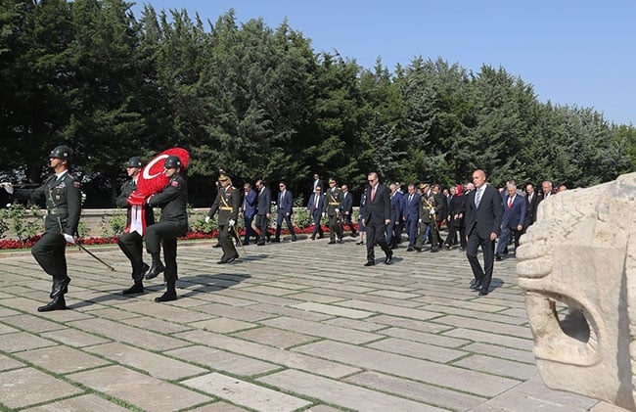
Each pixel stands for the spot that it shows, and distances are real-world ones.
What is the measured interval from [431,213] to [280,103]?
15.0 meters

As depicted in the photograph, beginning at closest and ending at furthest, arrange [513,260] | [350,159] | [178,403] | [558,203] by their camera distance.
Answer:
[558,203], [178,403], [513,260], [350,159]

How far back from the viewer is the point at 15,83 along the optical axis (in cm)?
2294

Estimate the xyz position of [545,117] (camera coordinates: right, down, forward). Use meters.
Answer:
(19.10, -7.39, 49.50)

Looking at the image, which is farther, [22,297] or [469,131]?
[469,131]

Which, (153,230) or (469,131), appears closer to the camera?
(153,230)

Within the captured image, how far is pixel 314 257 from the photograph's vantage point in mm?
12875

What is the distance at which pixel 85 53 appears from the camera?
25.9 meters

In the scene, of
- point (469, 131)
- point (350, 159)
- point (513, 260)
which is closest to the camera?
point (513, 260)

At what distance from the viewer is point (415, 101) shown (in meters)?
38.4

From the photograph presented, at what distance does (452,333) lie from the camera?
5785 mm

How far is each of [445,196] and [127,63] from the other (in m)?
17.9

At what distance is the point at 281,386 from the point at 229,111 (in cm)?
2387

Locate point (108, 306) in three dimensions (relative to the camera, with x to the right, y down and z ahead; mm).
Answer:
(-2472, 1187, 6945)

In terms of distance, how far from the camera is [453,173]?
39.0 m

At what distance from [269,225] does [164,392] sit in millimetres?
14126

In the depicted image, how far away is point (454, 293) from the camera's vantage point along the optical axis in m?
8.27

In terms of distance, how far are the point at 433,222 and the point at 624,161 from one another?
43852 millimetres

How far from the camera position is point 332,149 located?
3055cm

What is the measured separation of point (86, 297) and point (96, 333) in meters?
2.05

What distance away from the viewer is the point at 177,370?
4465mm

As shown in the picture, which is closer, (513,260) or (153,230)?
(153,230)

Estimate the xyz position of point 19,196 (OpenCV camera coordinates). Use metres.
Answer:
(-12.24, -0.40, 24.14)
